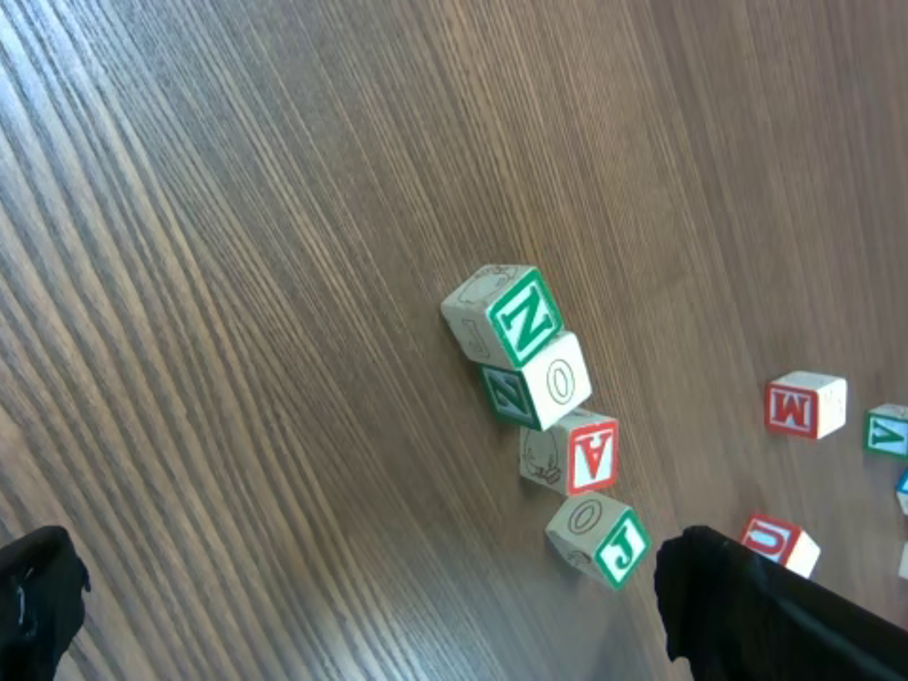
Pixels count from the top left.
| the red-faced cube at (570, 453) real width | 0.041 metres |
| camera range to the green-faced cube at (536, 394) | 0.238 metres |
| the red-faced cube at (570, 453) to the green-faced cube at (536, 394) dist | 0.034 metres |
